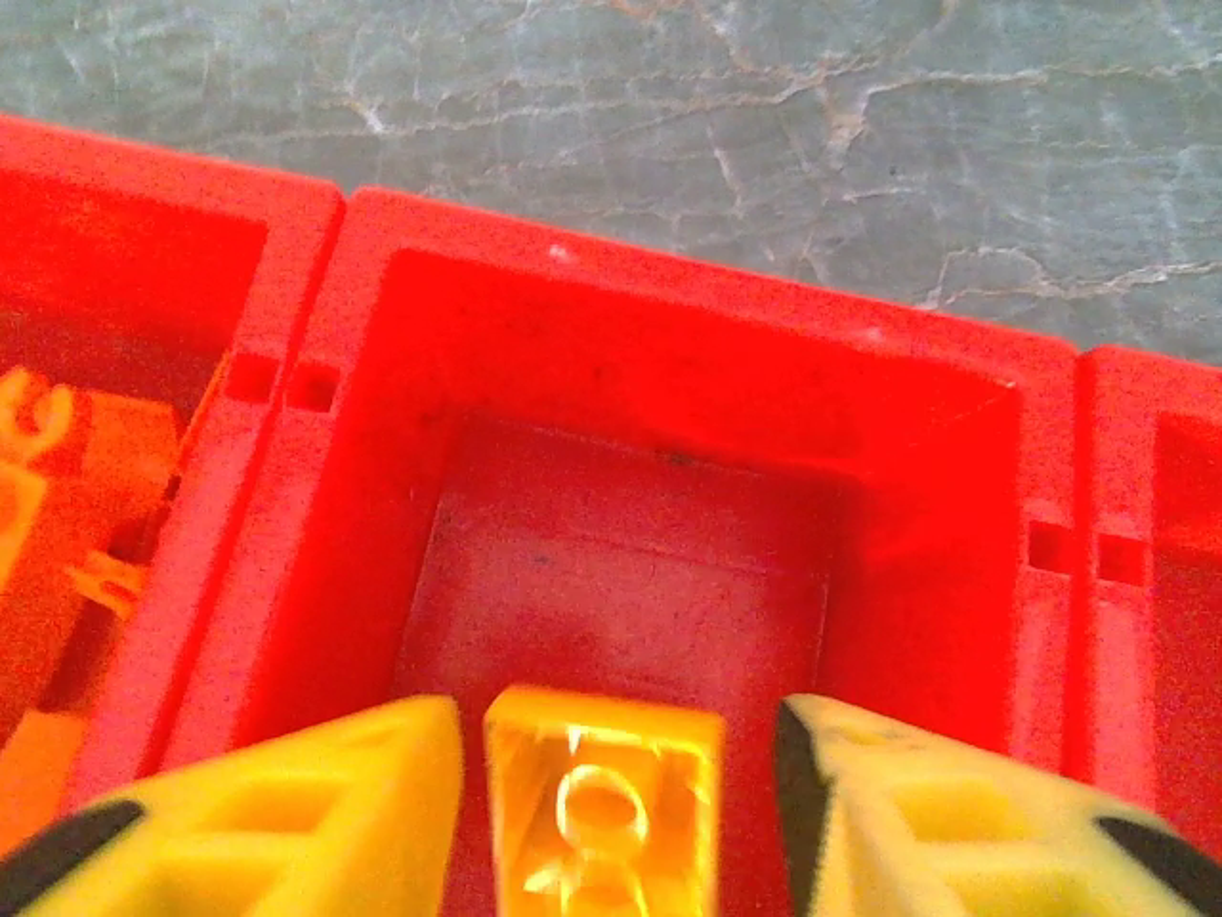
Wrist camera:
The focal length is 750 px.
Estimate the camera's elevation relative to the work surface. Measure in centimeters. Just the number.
18
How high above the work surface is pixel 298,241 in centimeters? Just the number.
8
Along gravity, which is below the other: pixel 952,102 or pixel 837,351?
pixel 952,102
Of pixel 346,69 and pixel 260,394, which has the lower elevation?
pixel 346,69
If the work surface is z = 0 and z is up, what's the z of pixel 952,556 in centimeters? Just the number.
6
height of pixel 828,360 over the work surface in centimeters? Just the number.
7
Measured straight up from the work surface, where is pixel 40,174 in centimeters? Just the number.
8
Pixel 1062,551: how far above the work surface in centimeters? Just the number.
8
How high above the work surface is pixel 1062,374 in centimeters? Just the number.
8
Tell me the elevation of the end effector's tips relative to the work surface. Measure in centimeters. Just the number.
9
